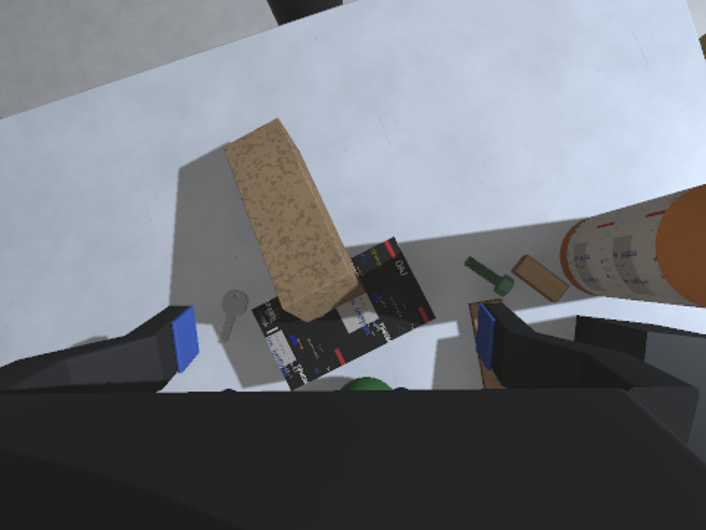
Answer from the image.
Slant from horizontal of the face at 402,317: 0 degrees
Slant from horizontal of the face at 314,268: 20 degrees
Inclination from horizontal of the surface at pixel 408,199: 0 degrees
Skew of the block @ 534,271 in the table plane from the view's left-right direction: 38 degrees
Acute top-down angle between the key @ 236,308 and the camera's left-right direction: 72 degrees
